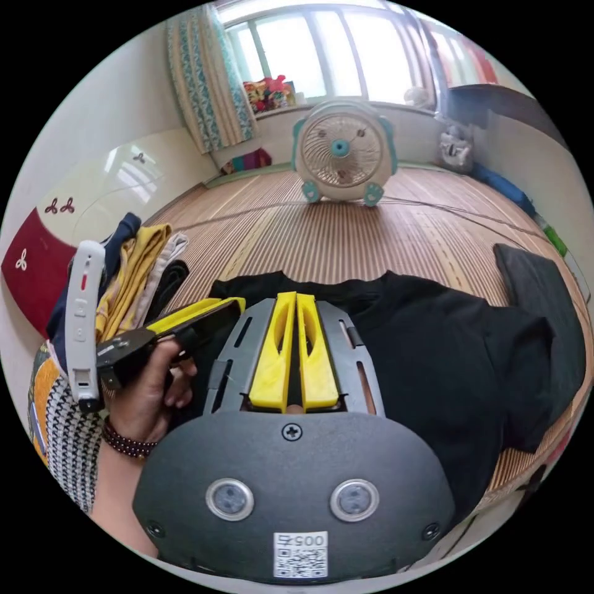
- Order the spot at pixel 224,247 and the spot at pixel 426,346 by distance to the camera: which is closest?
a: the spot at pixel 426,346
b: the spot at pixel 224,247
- a
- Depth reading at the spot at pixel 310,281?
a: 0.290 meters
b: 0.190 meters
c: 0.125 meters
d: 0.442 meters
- a
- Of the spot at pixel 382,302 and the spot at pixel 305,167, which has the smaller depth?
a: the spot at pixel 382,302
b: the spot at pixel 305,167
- a
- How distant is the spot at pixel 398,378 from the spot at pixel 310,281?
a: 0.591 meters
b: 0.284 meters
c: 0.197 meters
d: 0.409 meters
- c
